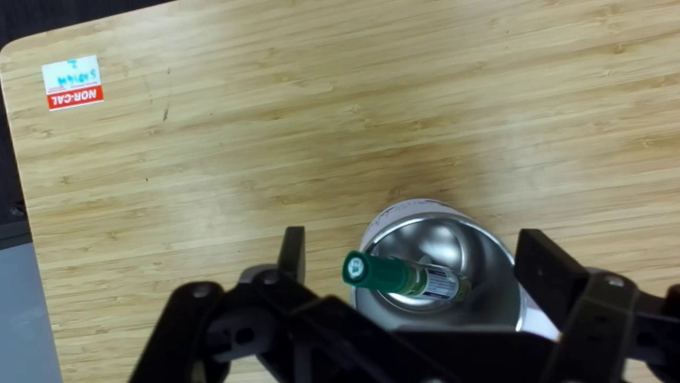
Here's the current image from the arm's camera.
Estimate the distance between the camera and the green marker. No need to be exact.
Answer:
19 centimetres.
